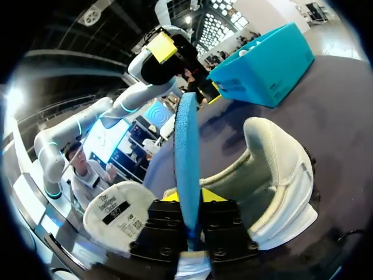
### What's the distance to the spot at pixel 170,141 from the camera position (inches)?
31.5 inches

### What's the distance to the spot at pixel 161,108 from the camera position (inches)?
121.2 inches

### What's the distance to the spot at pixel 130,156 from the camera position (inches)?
125.1 inches

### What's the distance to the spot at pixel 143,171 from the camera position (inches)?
120.7 inches

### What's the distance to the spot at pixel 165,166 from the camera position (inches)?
21.2 inches

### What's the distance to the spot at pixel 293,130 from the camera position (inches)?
6.3 inches

